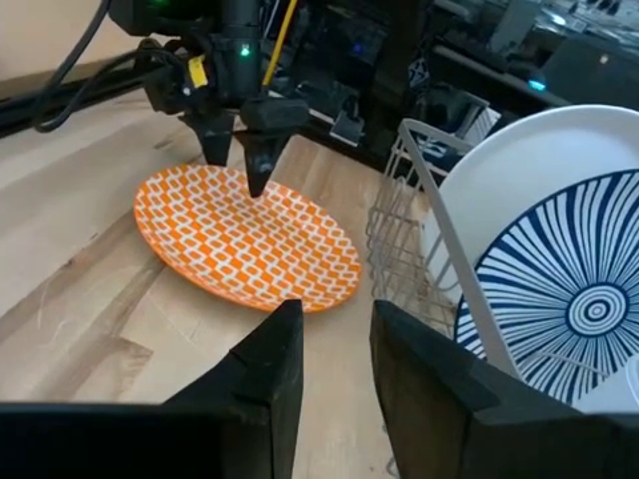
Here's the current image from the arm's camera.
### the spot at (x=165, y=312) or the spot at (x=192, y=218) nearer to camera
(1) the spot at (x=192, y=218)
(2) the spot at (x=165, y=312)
(2)

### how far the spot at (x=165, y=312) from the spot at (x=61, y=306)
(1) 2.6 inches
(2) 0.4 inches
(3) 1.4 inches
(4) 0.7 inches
(1)

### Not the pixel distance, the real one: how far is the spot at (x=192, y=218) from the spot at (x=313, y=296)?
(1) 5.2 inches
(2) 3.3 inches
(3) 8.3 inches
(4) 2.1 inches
(1)

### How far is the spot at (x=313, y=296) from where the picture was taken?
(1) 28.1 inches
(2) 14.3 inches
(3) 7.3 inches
(2)

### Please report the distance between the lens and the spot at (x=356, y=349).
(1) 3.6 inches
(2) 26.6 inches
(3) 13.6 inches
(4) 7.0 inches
(3)

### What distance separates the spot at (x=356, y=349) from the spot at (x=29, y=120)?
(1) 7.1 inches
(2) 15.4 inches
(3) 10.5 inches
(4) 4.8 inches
(2)

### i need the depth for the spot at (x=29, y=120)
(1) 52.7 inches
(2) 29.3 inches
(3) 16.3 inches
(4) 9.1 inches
(3)

